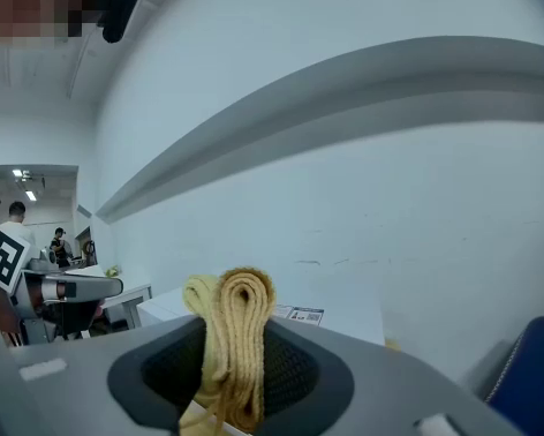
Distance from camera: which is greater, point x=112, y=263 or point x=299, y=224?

point x=112, y=263

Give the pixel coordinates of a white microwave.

no white microwave in view

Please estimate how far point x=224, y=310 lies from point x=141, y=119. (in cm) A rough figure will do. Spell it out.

one hundred twenty centimetres

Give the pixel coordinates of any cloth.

x=233, y=339

